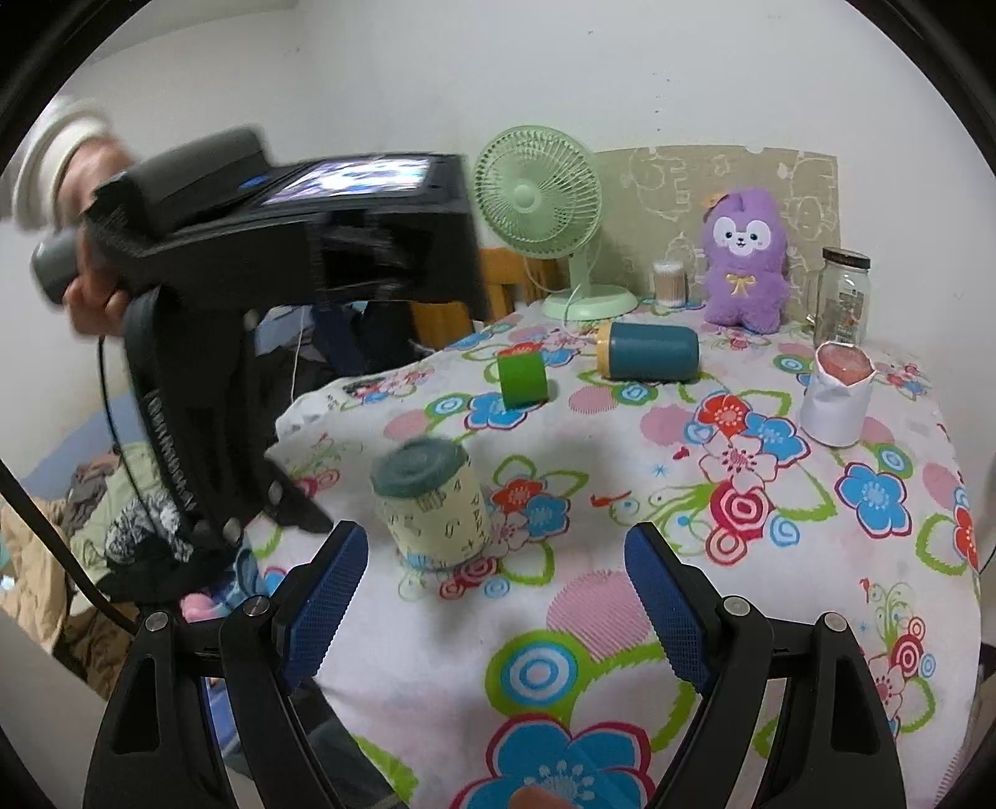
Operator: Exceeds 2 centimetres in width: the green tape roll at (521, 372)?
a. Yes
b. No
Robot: a
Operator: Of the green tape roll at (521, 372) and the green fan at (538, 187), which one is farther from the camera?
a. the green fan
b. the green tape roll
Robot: a
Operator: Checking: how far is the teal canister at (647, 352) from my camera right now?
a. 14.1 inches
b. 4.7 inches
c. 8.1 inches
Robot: a
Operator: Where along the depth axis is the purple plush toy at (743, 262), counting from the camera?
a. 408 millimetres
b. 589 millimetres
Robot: a
